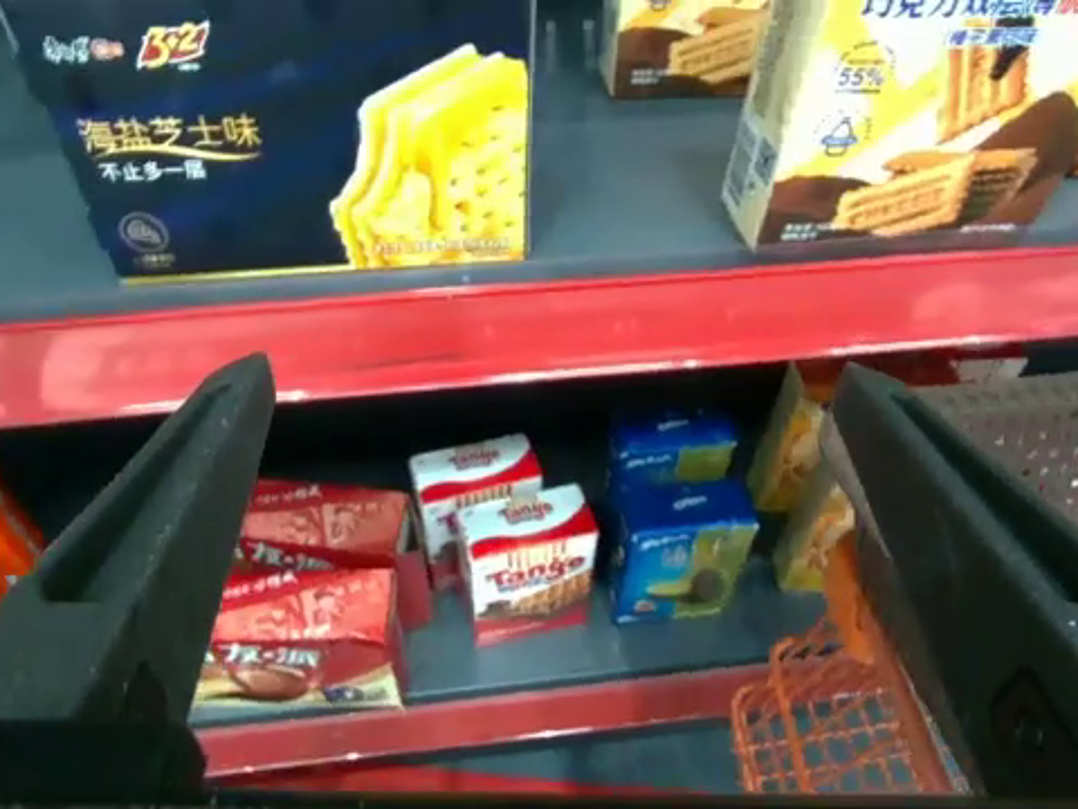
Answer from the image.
Do you think the dark blue cracker box at pixel (686, 529) is too wide for the gripper fingers if they open to 20 cm? Reply YES or NO.
=> NO
if the fingers only open to 5 cm, is the red cracker box at pixel (526, 535) too wide for them? Reply YES or NO.
=> YES
